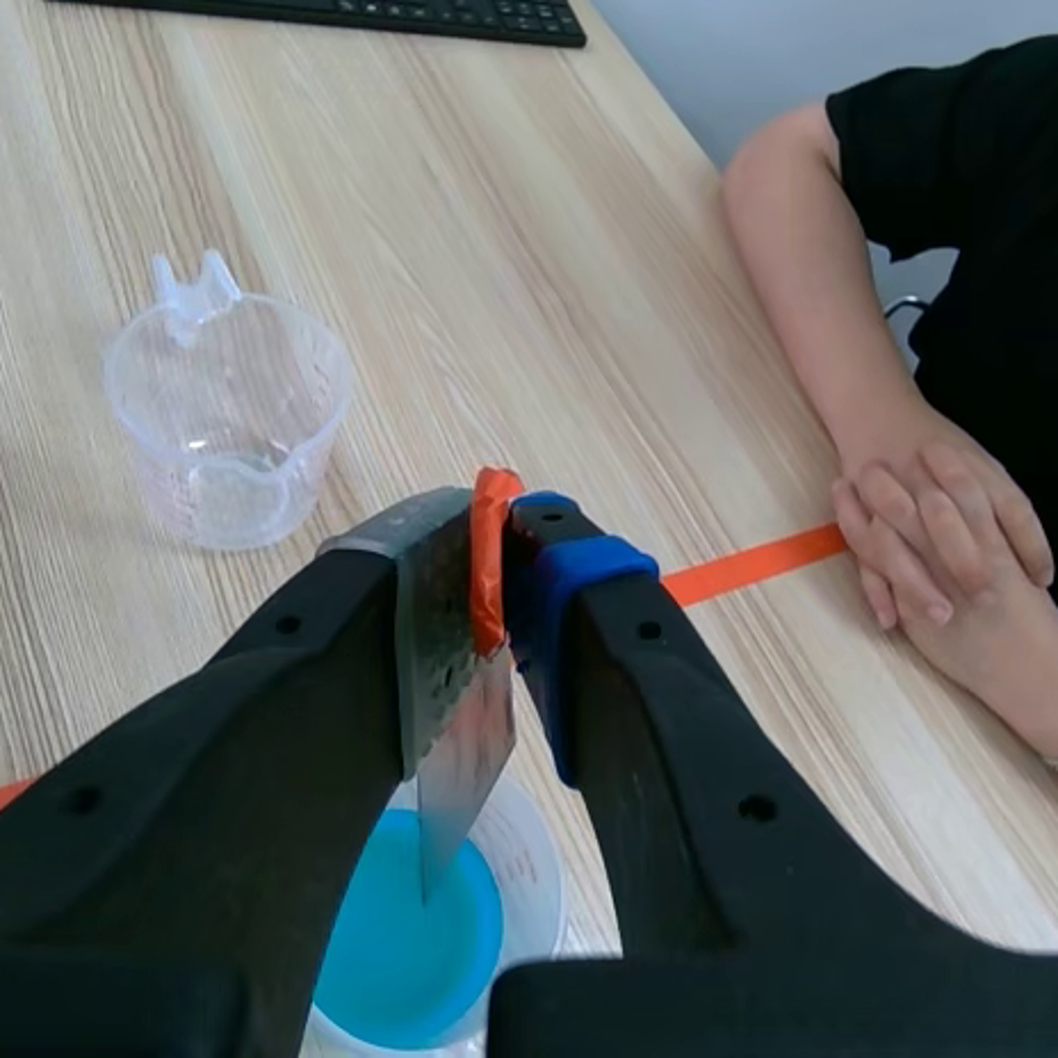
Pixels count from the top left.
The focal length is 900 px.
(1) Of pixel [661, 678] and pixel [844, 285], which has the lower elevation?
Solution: pixel [844, 285]
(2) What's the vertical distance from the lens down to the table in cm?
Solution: 38.0
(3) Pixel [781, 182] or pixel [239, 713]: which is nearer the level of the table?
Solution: pixel [781, 182]
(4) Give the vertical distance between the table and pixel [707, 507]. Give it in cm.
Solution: 0.0
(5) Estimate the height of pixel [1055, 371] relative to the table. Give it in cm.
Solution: 8.8
